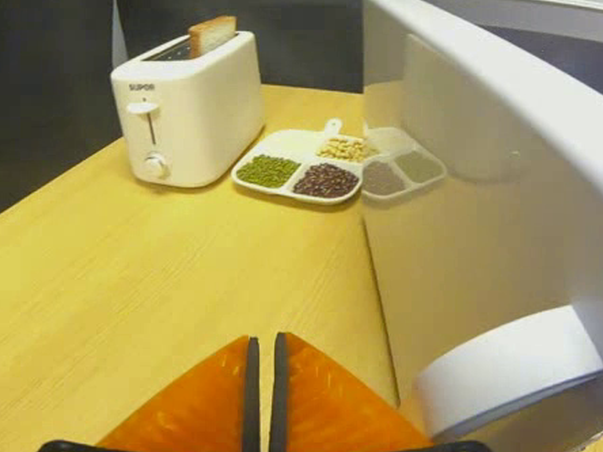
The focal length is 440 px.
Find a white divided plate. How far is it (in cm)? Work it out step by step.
Pixel: (292, 144)
Edges: (235, 183), (339, 160)
Span in the image = sqrt((339 - 235)^2 + (183 - 160)^2) = 107 px
Actual span: about 13.5 cm
Distance from the camera = focal length * actual span / span in the image = 440 * 13.5 / 107 = 55.5 cm
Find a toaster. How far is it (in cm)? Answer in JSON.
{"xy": [189, 106], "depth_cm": 48.1}
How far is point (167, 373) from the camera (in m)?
0.288
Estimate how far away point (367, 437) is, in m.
0.082
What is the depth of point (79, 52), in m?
0.898
